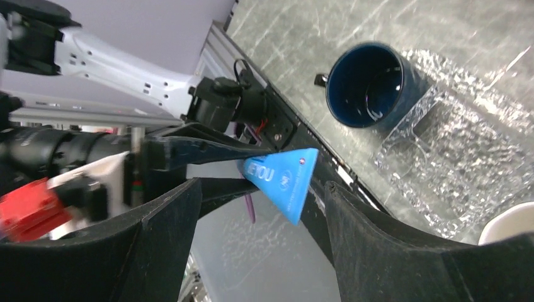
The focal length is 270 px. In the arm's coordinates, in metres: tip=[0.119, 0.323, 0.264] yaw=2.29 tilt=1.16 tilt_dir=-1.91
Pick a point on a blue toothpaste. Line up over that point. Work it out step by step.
Blue toothpaste: at (279, 172)
Spot straight below the gripper: (293, 182)
Error right in the picture ≈ -0.017 m
Error up in the picture ≈ 0.006 m
Picture right, in the arm's axes = (cos(yaw), sin(yaw)) = (cos(2.29), sin(2.29)) = (-0.659, 0.752)
Picture up, in the arm's axes = (-sin(yaw), cos(yaw)) = (-0.752, -0.659)
Move = error right * picture right + error up * picture up = -0.017 * (-0.659, 0.752) + 0.006 * (-0.752, -0.659) = (0.007, -0.017) m
Target = tip + move = (0.119, 0.323) + (0.007, -0.017) = (0.126, 0.306) m
Distance to move = sqrt(0.007^2 + (-0.017)^2) = 0.018 m
Lined up before the move (within 0.02 m)? 0.018 < 0.02, so yes
